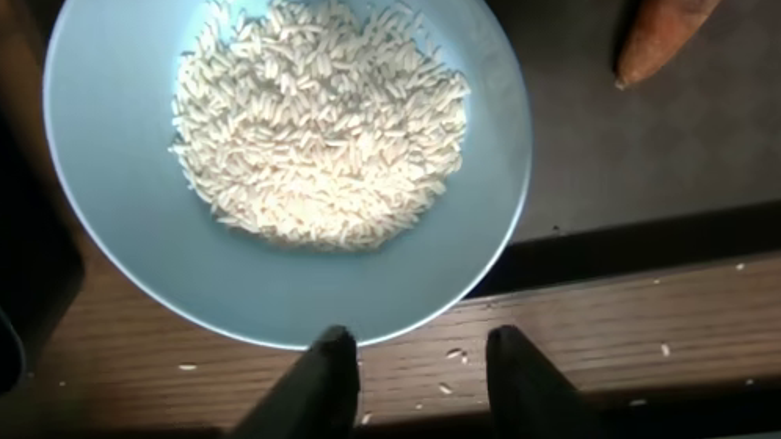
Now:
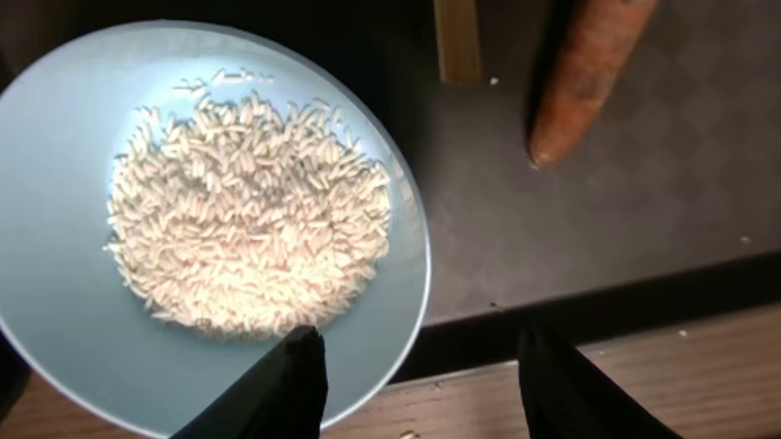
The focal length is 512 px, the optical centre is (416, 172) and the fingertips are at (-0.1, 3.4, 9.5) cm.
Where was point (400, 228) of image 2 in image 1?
[478, 143]
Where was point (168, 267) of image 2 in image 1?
[236, 171]
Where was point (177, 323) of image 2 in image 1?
[243, 230]
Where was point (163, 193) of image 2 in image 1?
[233, 94]
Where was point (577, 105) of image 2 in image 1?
[680, 20]
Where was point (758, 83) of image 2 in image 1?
out of view
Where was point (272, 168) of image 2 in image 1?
[349, 73]
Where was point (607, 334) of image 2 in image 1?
[666, 263]
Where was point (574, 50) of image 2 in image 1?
out of view
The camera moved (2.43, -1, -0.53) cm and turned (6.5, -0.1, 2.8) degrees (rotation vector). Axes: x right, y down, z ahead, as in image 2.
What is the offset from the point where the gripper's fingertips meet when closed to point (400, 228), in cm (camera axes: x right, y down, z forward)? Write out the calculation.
In image 1: (478, 143)
Lens distortion: small
With the camera's turn undone = (478, 143) rotated by (-6.5, 0.1, -2.8) degrees = (479, 198)
Disparity in x = 479 - 400 = 79 px
Pixels from centre = 479 - 416 = 63 px
Depth = (focal length · move right - pixels from centre · move ahead) / disparity = (512 · 2.43 - 63 · (-0.53)) / 79 = (1244.16 - (-33.39)) / 79 = 1277.55 / 79 = 16.2 cm
Right of the camera = (x - centre x) · depth / focal length = (400 - 416) · 16.2 / 512 = -0.5 cm
Down from the camera = (y - centre y) · depth / focal length = (228 - 172) · 16.2 / 512 = 1.8 cm
Offset = (right, down, depth) - fingertips = (-0.5, 1.8, 16.2) - (-0.1, 3.4, 9.5) = (-0.4, -1.6, 6.7) cm
Between the fingers? no
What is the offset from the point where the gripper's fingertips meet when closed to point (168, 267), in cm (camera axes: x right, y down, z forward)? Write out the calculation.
In image 1: (236, 171)
Lens distortion: small
With the camera's turn undone = (236, 171) rotated by (-6.5, 0.1, -2.8) degrees = (237, 238)
Disparity in x = 237 - 168 = 69 px
Pixels from centre = 237 - 416 = -179 px
Depth = (focal length · move right - pixels from centre · move ahead) / disparity = (512 · 2.43 - (-179) · (-0.53)) / 69 = (1244.16 - 94.87) / 69 = 1149.29 / 69 = 16.7 cm
Right of the camera = (x - centre x) · depth / focal length = (168 - 416) · 16.7 / 512 = -8.1 cm
Down from the camera = (y - centre y) · depth / focal length = (267 - 172) · 16.7 / 512 = 3.1 cm
Offset = (right, down, depth) - fingertips = (-8.1, 3.1, 16.7) - (-0.1, 3.4, 9.5) = (-8.0, -0.3, 7.2) cm
Between the fingers? no
